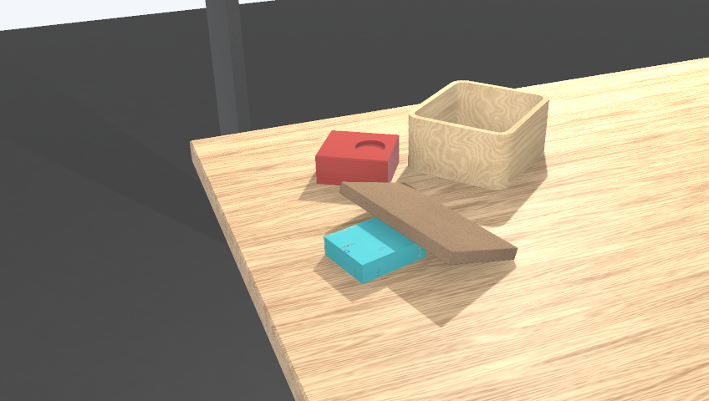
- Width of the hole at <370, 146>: 1.3 in
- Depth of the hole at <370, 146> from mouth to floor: 0.2 in
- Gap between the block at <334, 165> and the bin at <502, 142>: 0.4 in
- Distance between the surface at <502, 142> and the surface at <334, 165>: 7.0 in
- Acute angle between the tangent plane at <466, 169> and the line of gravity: 0 deg
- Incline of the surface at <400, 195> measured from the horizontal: 18 deg
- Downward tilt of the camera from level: 28 deg
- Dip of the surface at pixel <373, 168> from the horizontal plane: 90 deg
